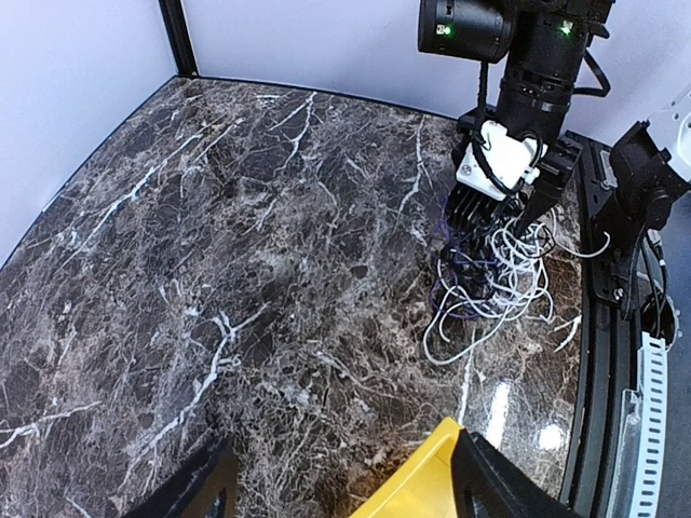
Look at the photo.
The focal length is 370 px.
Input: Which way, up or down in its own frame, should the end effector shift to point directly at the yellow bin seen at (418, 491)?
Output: down
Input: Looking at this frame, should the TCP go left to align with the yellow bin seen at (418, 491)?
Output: no
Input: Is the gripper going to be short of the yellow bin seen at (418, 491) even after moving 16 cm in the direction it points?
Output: no
